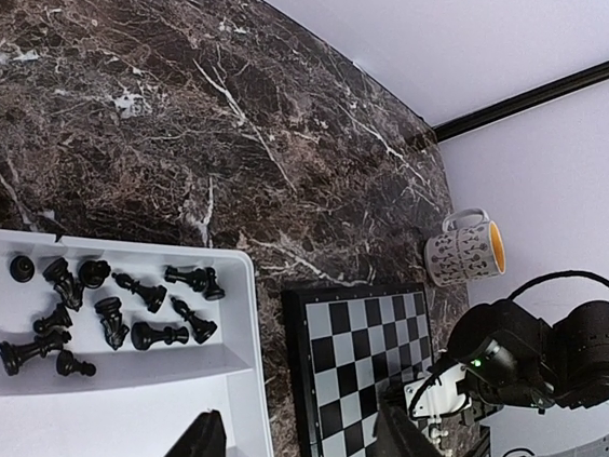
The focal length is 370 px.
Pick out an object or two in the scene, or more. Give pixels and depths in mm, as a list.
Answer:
- patterned mug (463, 253): 537 mm

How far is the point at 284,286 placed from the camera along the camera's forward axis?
0.340 metres

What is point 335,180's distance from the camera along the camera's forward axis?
0.446m

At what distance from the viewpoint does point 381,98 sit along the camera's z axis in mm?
635

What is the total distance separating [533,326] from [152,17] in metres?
0.446

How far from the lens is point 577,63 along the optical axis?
2.029 ft

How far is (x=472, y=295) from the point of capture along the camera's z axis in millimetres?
789

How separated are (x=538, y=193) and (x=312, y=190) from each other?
1.988 ft

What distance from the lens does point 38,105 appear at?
0.663 feet

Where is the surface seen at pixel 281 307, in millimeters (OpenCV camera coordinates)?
(-21, 71, 330)

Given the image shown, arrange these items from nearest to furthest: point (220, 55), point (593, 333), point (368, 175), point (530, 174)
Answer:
point (593, 333)
point (220, 55)
point (368, 175)
point (530, 174)

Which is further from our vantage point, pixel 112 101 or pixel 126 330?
pixel 112 101

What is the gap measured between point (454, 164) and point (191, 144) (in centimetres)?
75.4

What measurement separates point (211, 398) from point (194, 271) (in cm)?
9.5

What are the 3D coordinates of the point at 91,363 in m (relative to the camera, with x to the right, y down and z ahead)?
(-0.129, 0.082, 0.188)

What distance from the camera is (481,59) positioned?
0.634m

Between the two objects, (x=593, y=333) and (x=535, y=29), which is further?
(x=535, y=29)

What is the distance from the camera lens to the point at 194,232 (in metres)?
0.282
